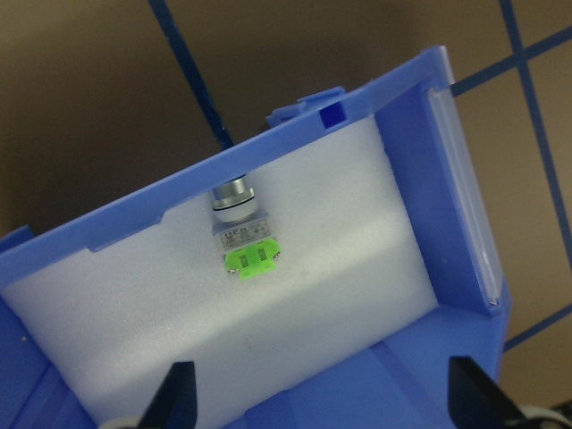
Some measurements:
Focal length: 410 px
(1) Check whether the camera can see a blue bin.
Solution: yes
